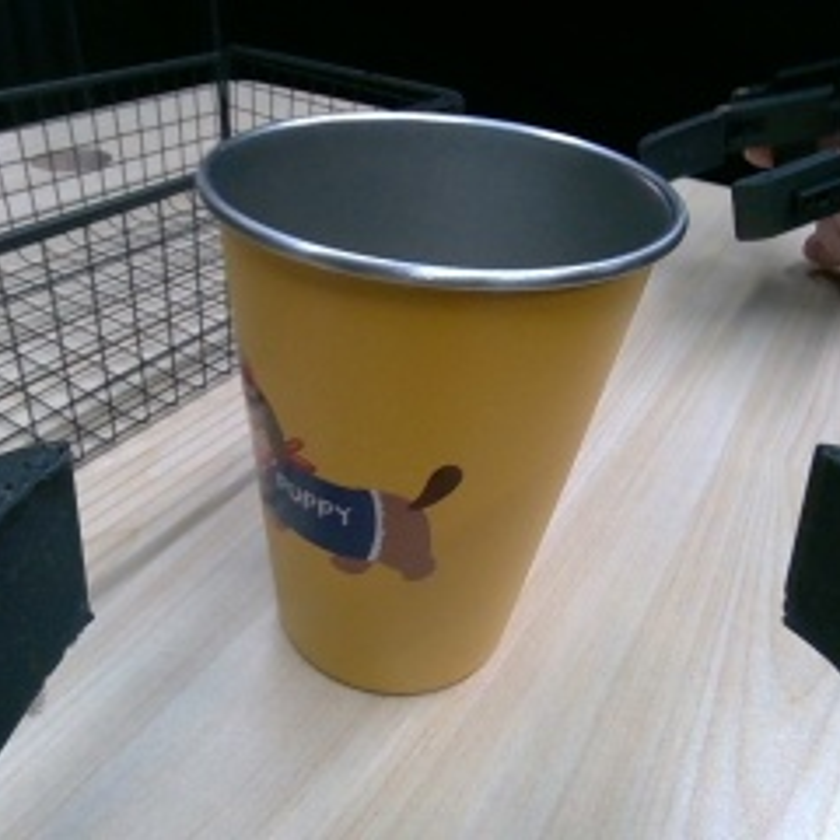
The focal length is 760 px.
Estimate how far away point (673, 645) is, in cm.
19.1
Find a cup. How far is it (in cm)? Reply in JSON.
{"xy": [421, 393], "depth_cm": 11.7}
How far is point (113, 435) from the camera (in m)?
0.248
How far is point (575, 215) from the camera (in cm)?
15.9
